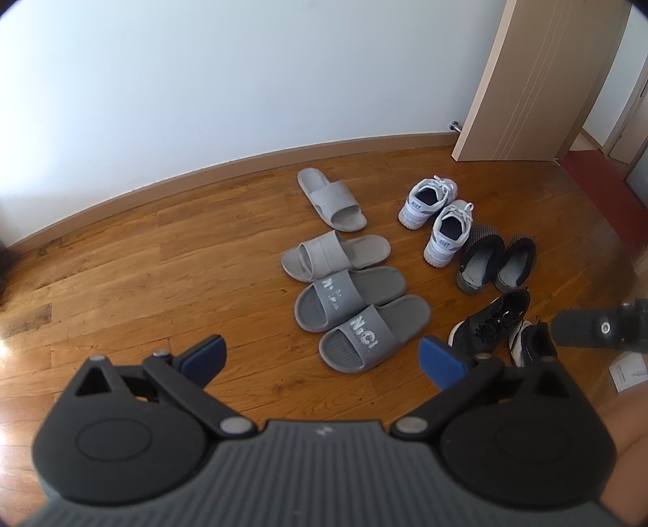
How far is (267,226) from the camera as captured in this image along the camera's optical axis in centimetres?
72.7

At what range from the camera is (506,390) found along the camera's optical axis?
7.7 centimetres

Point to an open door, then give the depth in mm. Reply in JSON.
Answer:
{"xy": [539, 77], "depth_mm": 662}

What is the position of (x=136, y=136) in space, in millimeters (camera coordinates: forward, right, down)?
(589, -481, -318)

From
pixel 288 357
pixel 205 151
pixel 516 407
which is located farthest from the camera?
pixel 205 151

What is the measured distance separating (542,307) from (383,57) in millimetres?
811

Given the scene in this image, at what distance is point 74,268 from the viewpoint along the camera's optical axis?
23.85 inches

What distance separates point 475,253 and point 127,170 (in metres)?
0.943

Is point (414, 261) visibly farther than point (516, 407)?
Yes

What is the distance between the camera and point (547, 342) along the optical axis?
1.717ft

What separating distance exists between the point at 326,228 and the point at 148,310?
0.470 m

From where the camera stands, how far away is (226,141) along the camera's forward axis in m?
0.721

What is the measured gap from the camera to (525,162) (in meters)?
1.049

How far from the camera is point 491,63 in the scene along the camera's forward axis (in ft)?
2.062

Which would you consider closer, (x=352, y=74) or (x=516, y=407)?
(x=516, y=407)

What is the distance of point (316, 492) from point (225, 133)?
80.4 cm

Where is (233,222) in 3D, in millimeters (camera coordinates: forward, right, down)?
(729, -238, -101)

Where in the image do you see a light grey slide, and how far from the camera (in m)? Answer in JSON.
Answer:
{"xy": [334, 255], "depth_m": 0.609}

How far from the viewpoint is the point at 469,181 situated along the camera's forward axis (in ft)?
2.986

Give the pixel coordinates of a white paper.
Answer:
[627, 371]
